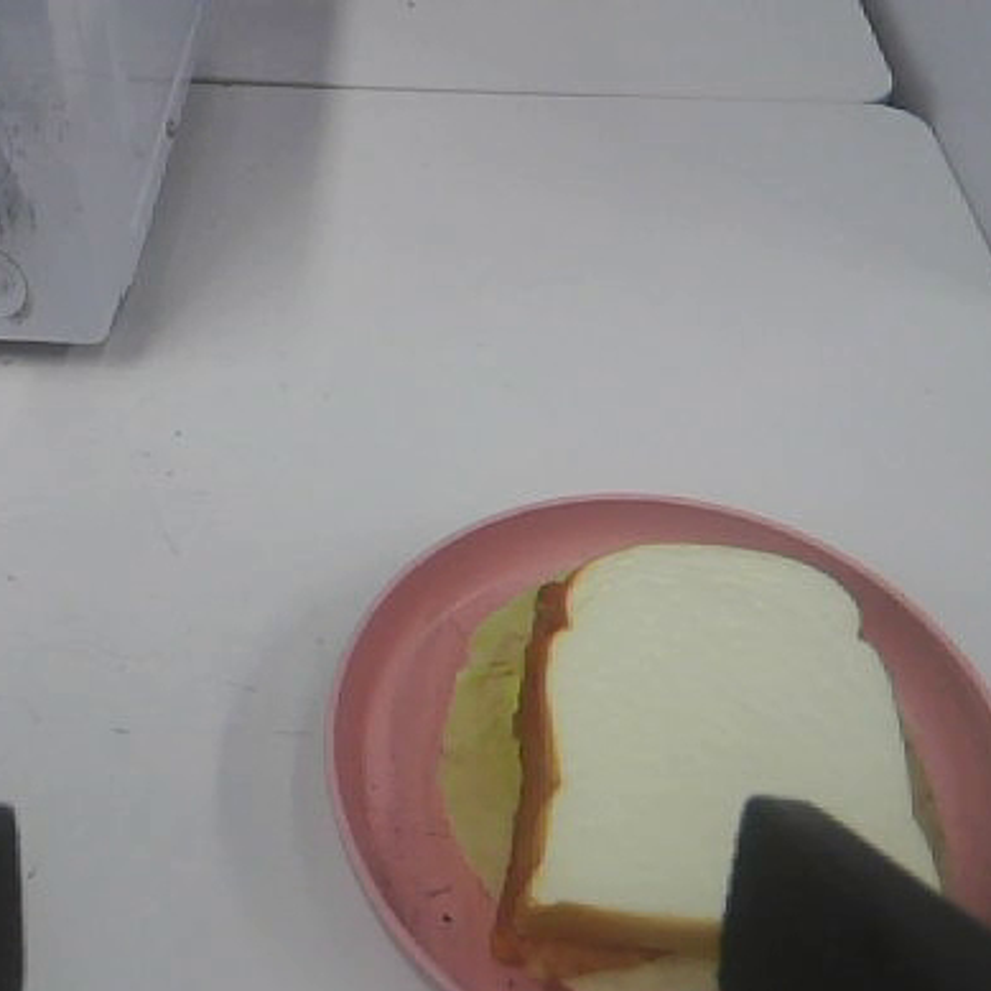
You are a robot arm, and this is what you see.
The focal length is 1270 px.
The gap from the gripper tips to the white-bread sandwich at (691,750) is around 25.4 cm.
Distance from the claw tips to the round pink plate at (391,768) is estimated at 28.8 cm.
